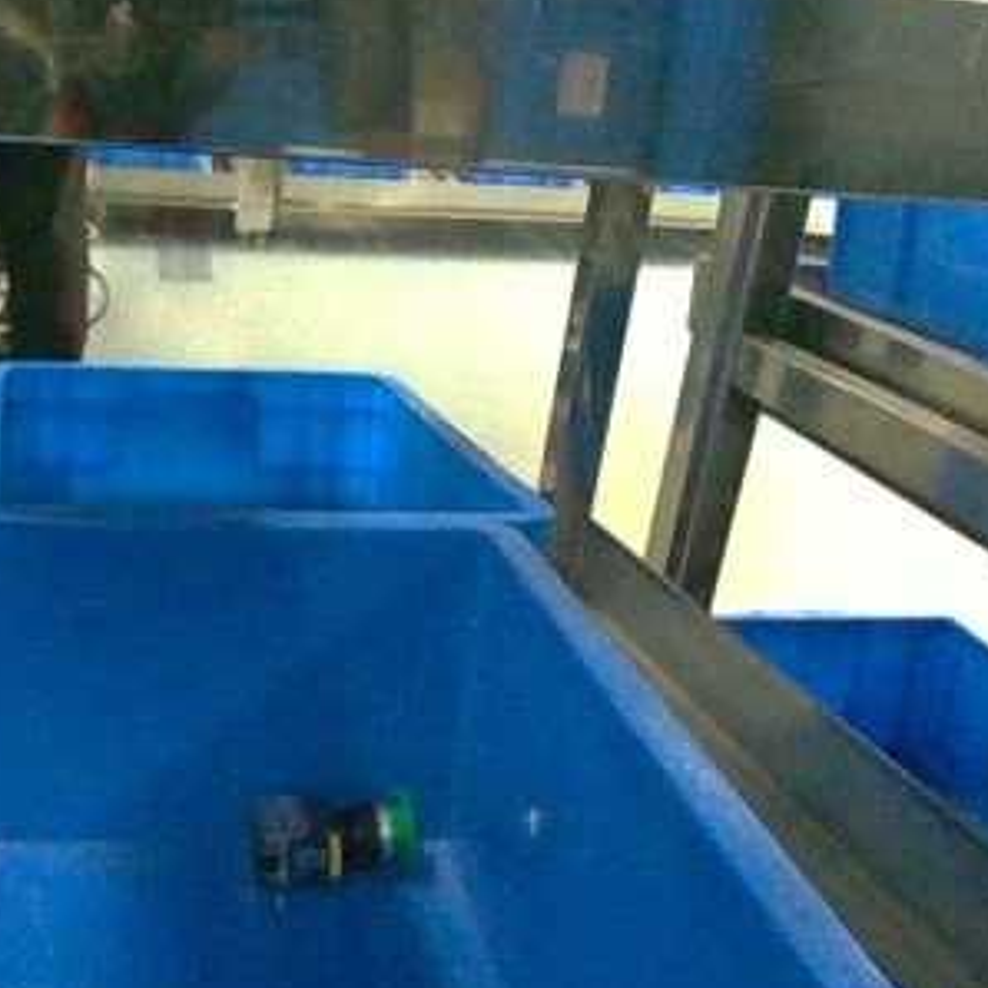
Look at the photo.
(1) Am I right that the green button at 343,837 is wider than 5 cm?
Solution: no
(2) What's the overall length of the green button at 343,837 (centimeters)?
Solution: ~7.8 cm
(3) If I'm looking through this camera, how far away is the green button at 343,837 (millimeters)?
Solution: ~625 mm
